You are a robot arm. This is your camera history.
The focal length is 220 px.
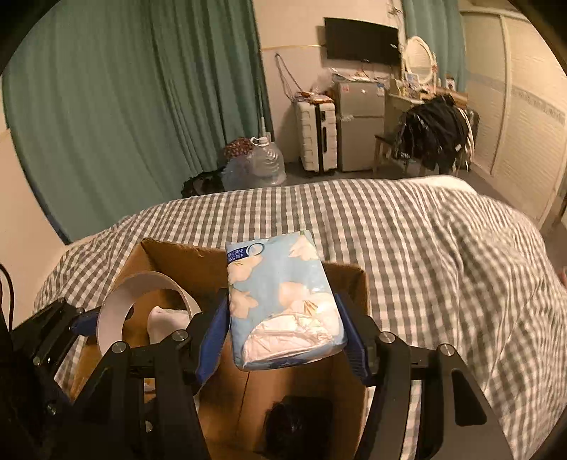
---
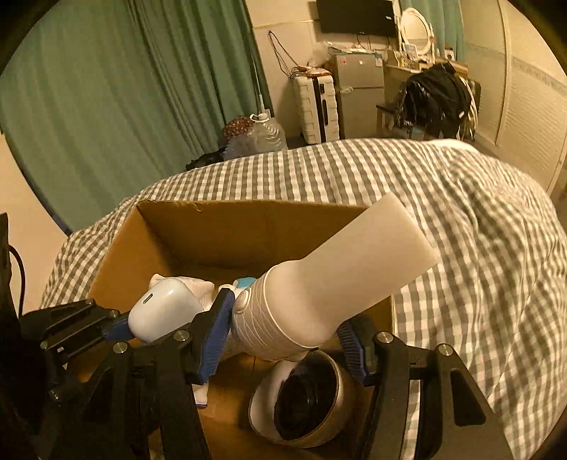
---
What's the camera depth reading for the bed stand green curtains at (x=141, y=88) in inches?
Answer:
about 44.1 inches
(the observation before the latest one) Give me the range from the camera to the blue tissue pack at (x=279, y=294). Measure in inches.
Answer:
about 3.8 inches
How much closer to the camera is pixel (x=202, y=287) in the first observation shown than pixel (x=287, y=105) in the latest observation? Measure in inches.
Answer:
60.8 inches
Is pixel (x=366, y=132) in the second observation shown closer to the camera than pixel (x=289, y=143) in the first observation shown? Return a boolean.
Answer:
true
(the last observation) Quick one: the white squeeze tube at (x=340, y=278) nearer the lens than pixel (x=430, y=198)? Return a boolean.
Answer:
true
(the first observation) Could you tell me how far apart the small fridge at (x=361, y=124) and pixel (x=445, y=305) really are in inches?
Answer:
about 67.1 inches
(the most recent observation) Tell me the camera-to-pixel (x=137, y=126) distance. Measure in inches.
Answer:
about 43.4 inches
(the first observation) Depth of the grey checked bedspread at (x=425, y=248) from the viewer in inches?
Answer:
about 10.6 inches
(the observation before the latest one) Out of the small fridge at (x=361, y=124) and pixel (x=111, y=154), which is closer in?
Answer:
pixel (x=111, y=154)
